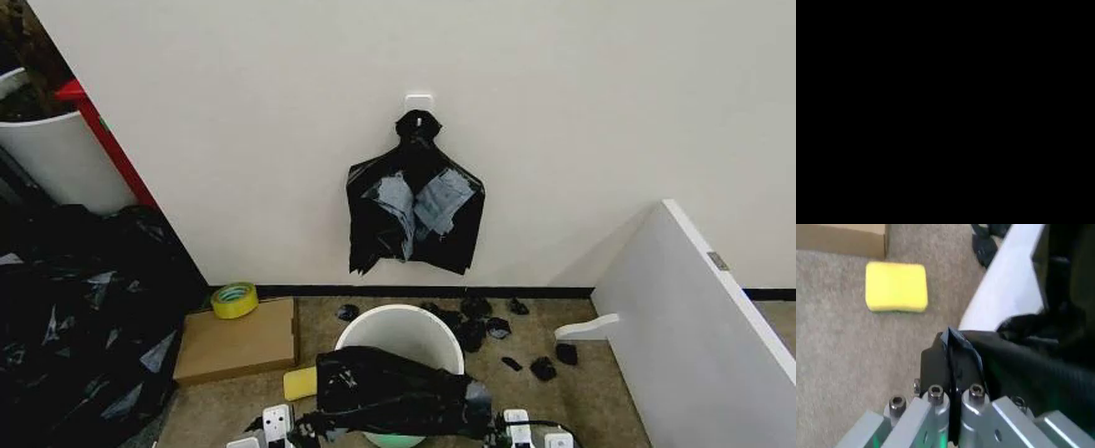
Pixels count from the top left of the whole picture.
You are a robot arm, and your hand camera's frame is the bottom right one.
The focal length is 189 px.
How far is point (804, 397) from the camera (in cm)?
29.6
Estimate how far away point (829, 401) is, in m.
0.30
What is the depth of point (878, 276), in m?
0.35
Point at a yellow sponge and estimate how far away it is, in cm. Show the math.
Position in the image: (896, 286)
Edge pixels: (865, 286), (926, 287)
Size in the image = sqrt((926 - 865)**2 + (287 - 286)**2) = 61 px
Real size ~ 11.3 cm
Depth = focal length * real size / size in the image = 189 * 11.3 / 61 = 35.0 cm
